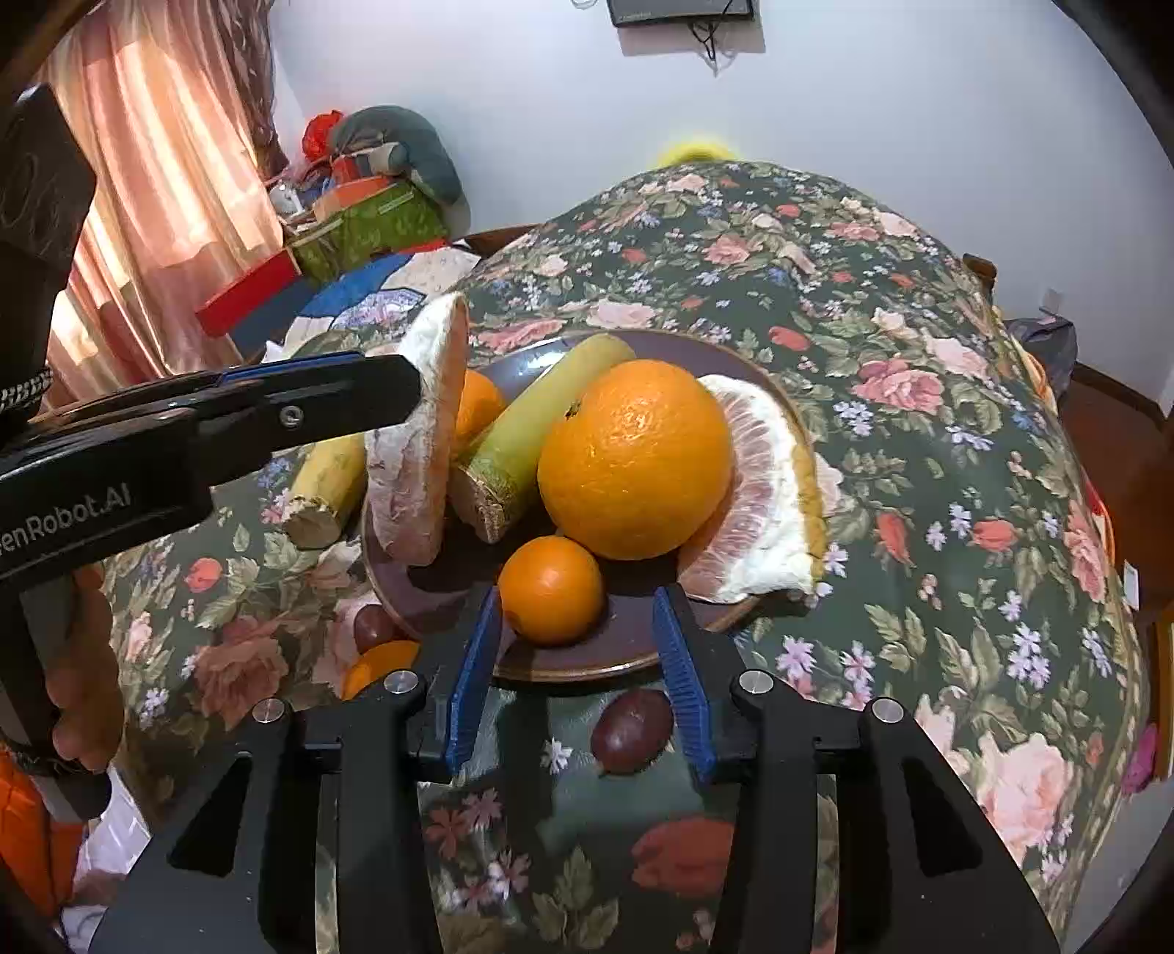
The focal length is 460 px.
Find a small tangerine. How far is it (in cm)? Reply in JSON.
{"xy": [551, 589], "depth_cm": 12.8}
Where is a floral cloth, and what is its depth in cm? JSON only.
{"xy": [916, 410], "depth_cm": 19.4}
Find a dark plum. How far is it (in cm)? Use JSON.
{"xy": [632, 730], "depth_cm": 11.0}
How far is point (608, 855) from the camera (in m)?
0.093
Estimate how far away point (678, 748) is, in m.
0.113
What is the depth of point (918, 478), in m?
0.160
